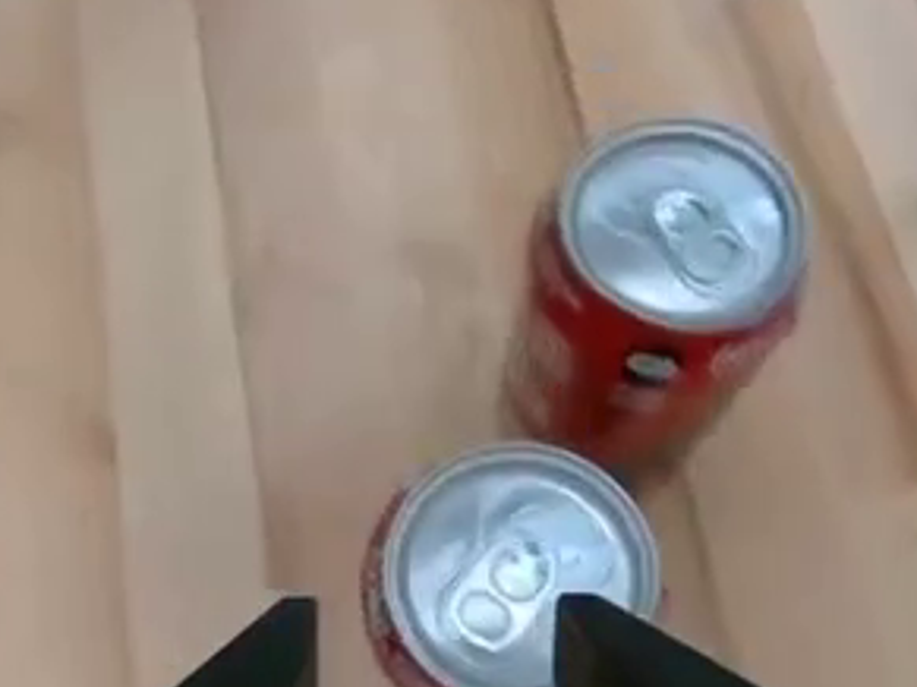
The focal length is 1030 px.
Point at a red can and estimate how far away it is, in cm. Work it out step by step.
Position in the image: (669, 231)
Edges: (534, 274), (791, 323)
Apparent size = √((791 - 534)² + (323 - 274)²) = 262 px
Real size ≈ 5.8 cm
Distance from the camera = focal length × real size / apparent size = 1030 × 5.8 / 262 = 22.8 cm
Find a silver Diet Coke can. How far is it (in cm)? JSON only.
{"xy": [518, 531], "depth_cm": 20.6}
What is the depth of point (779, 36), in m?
0.388
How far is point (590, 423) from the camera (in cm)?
26.6
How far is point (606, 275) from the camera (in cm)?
22.5
